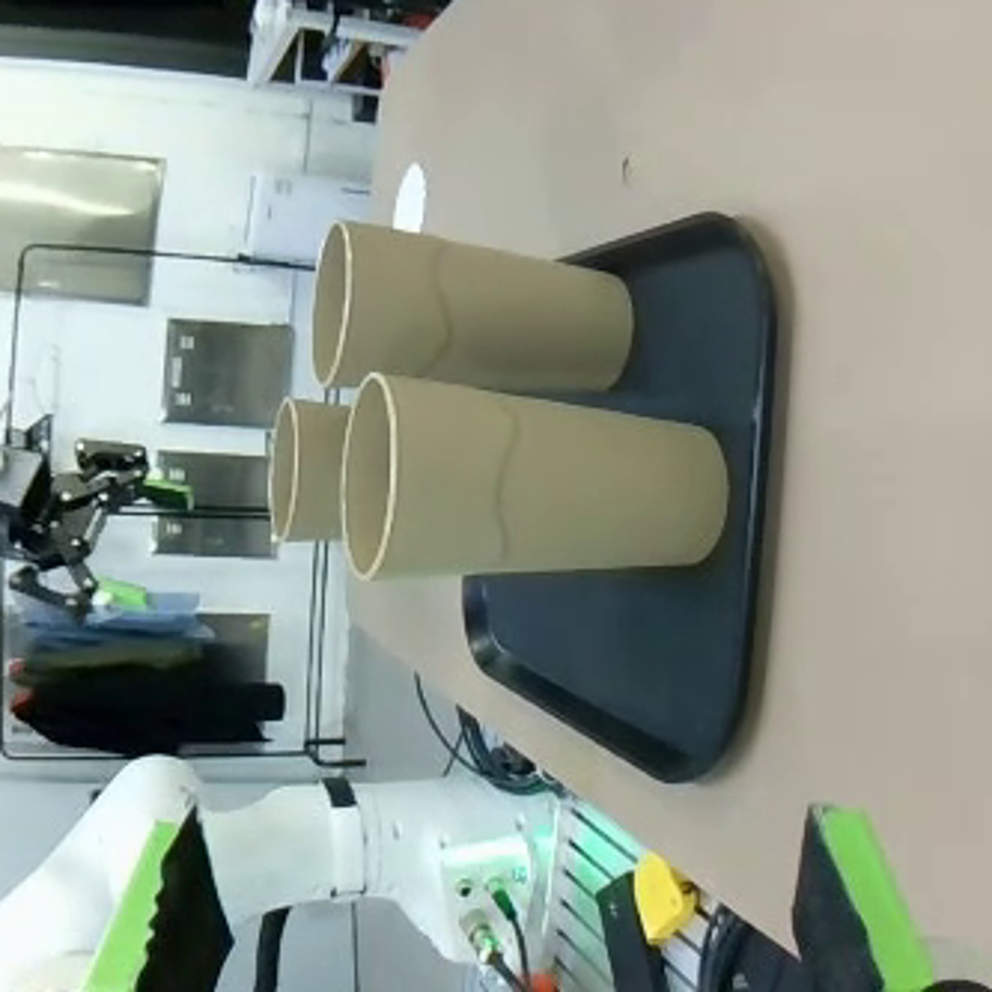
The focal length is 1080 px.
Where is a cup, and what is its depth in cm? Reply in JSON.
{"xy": [430, 308], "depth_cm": 51.1}
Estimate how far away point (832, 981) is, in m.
0.118
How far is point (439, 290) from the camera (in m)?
0.513
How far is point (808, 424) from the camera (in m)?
0.424
